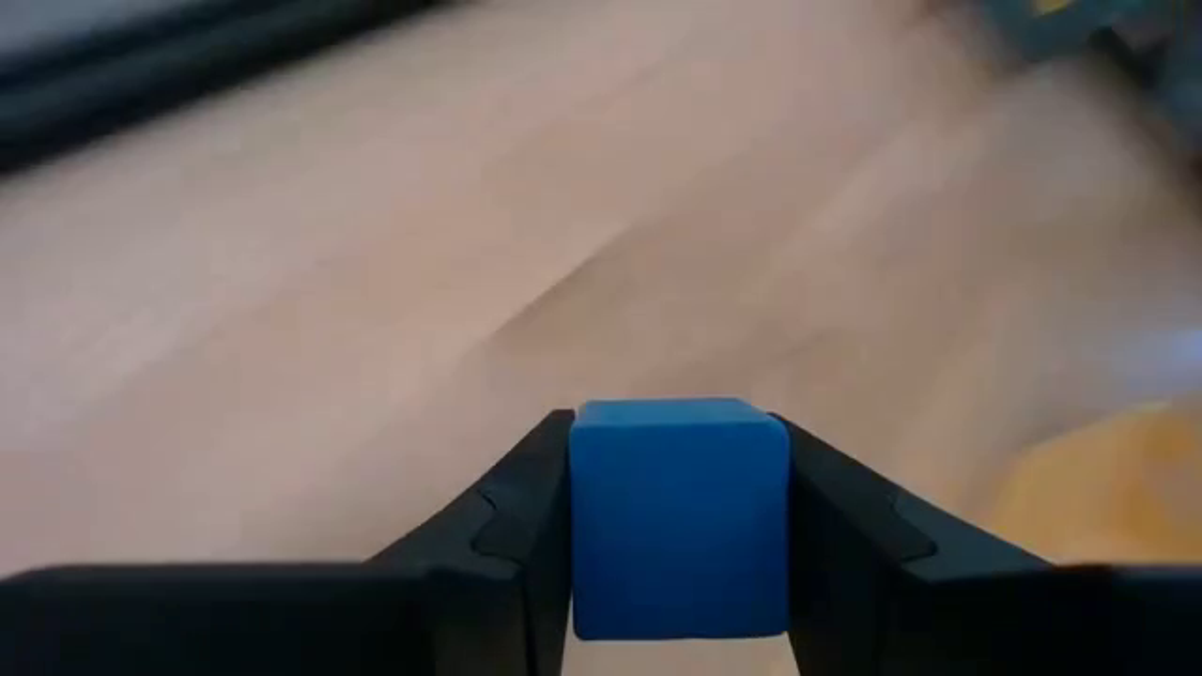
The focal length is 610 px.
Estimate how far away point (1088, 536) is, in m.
0.264
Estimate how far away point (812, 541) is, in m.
0.078
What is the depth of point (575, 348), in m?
0.207
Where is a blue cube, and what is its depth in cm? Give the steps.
Pixel: (678, 460)
Edges: (571, 521), (786, 516)
Size in pixels = √((786 - 571)² + (521 - 516)²) = 215 px
Physical size ≈ 3.0 cm
Depth = focal length × physical size / size in pixels = 610 × 3.0 / 215 = 8.5 cm
